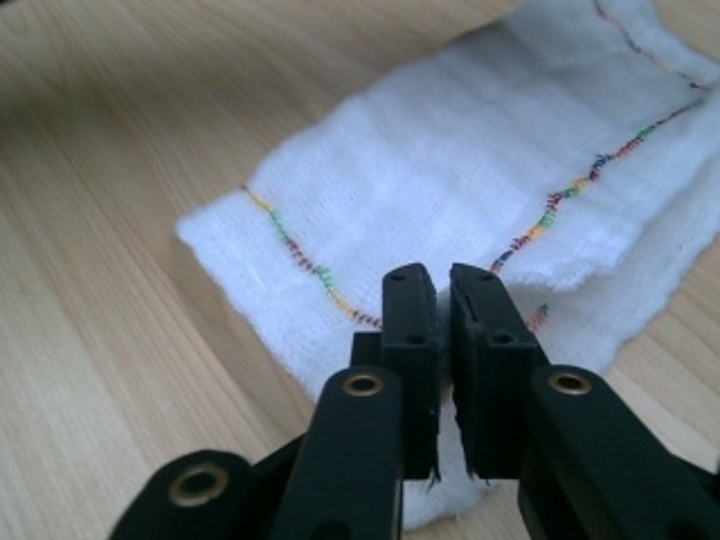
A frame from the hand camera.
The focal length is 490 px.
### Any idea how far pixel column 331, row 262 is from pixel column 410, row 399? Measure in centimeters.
10.2 centimeters.

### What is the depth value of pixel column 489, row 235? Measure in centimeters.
17.8 centimeters.

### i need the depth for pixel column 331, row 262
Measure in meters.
0.174 meters.

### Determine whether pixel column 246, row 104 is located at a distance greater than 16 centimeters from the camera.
Yes.

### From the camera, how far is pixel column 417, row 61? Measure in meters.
0.228 meters.

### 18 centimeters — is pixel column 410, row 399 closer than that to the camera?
Yes.

